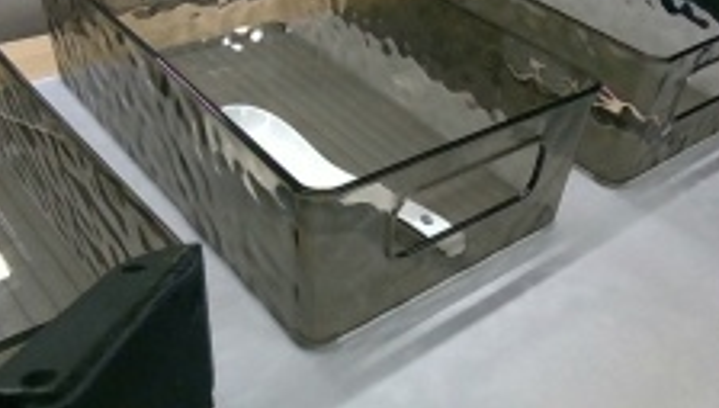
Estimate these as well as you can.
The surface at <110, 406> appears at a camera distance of 2.8in.
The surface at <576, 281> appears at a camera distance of 12.1in.
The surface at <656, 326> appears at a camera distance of 11.3in.
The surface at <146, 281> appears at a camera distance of 3.4in.
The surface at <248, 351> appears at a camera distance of 10.5in.
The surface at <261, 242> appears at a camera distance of 10.3in.
